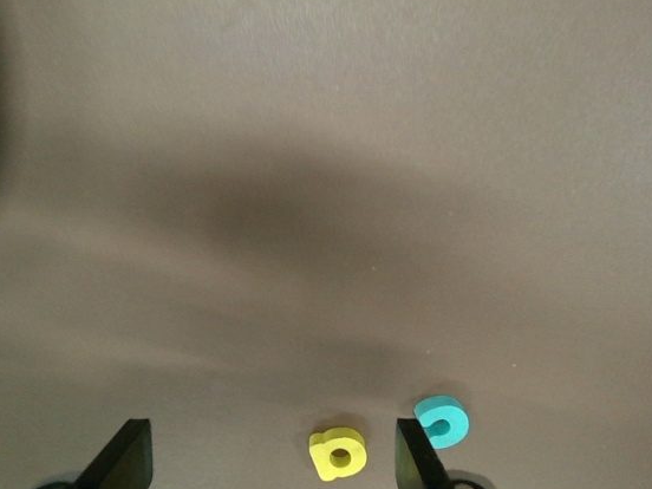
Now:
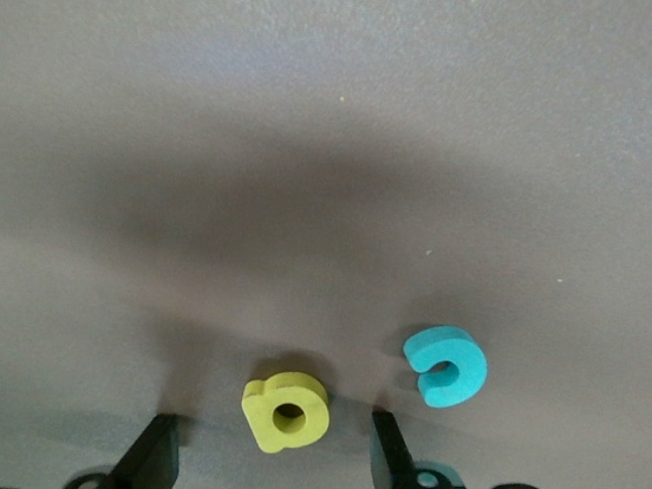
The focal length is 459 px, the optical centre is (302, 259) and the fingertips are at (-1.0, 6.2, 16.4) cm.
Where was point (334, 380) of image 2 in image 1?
[368, 432]
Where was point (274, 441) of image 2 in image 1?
[330, 472]
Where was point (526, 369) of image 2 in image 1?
[495, 424]
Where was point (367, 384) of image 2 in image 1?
[391, 434]
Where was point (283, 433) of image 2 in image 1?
[336, 467]
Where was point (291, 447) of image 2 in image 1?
[341, 476]
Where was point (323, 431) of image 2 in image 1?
[362, 465]
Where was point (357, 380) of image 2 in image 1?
[384, 432]
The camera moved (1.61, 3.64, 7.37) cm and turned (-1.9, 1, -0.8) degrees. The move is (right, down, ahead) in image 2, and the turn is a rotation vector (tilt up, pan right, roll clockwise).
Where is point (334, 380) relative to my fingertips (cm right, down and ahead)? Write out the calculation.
Same point in image 1: (368, 432)
Lens distortion: small
Corrected for the turn = (368, 432) rotated by (1.9, -1, 0.8) degrees = (357, 415)
Disparity in y = 415 - 380 = 35 px
Pixels from centre = 415 - 259 = 156 px
Depth = (focal length × move down - pixels from centre × move ahead) / disparity = (459 × 3.64 - 156 × 7.37) / 35 = (1670.76 - 1149.72) / 35 = 521.04 / 35 = 14.9 cm
Right of the camera = (x - centre x) × depth / focal length = (334 - 302) × 14.9 / 459 = 1.0 cm
Down from the camera = (y - centre y) × depth / focal length = (380 - 259) × 14.9 / 459 = 3.9 cm
From the fingertips = (right, down, depth) - fingertips = (1.0, 3.9, 14.9) - (-1.0, 6.2, 16.4) = (2.0, -2.3, -1.5) cm
Between the fingers? no
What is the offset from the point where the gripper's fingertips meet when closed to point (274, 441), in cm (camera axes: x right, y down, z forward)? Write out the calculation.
Same point in image 1: (330, 472)
Lens distortion: small
Corrected for the turn = (330, 472) rotated by (1.9, -1, 0.8) degrees = (319, 454)
Disparity in x = 319 - 274 = 45 px
Pixels from centre = 319 - 302 = 17 px
Depth = (focal length × move right - pixels from centre × move ahead) / disparity = (459 × 1.61 - 17 × 7.37) / 45 = (738.99 - 125.29) / 45 = 613.7 / 45 = 13.6 cm
Right of the camera = (x - centre x) × depth / focal length = (274 - 302) × 13.6 / 459 = -0.8 cm
Down from the camera = (y - centre y) × depth / focal length = (441 - 259) × 13.6 / 459 = 5.4 cm
From the fingertips = (right, down, depth) - fingertips = (-0.8, 5.4, 13.6) - (-1.0, 6.2, 16.4) = (0.2, -0.8, -2.8) cm
Between the fingers? maybe
